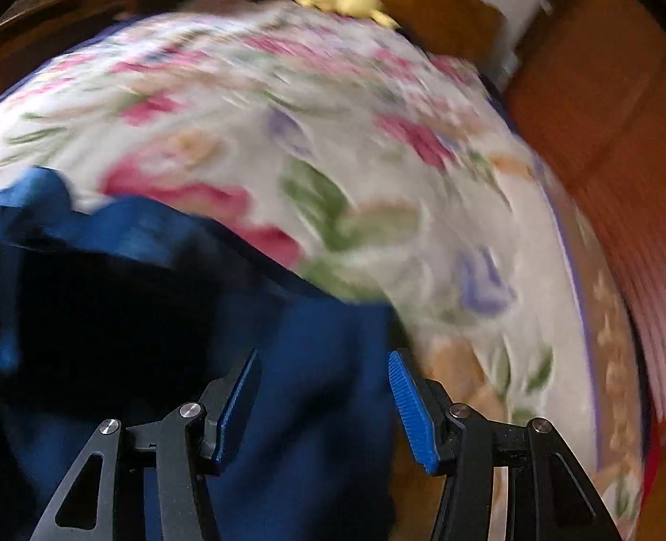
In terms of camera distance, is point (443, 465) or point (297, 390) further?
point (297, 390)

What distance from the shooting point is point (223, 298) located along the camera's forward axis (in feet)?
0.56

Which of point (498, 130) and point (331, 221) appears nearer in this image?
point (331, 221)

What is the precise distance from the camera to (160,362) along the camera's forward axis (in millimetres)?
137

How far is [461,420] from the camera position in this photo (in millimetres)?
70

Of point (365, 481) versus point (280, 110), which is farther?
point (280, 110)

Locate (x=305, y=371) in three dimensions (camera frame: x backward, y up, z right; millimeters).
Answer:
(-153, -55, -15)

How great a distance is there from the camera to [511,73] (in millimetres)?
941

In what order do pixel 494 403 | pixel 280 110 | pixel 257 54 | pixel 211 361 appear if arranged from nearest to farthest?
pixel 211 361 → pixel 494 403 → pixel 280 110 → pixel 257 54

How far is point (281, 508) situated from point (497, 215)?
0.40 metres

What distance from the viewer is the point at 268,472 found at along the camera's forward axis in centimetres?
11.2

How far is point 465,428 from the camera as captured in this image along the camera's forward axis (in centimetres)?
6.6

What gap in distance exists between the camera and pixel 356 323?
0.18 m

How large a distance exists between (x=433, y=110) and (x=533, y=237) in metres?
0.35

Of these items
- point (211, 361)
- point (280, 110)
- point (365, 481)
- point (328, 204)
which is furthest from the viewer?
point (280, 110)

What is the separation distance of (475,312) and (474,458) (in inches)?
8.93

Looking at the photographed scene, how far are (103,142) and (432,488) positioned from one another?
45.7 cm

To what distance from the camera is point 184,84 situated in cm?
34.1

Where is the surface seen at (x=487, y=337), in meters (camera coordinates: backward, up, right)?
(-0.245, -0.062, 0.146)

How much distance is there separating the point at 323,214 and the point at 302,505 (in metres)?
0.23

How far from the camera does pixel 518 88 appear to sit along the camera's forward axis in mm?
902

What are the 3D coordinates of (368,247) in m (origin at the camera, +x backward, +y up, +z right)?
(-0.259, 0.021, 0.032)

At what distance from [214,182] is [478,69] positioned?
1.37m
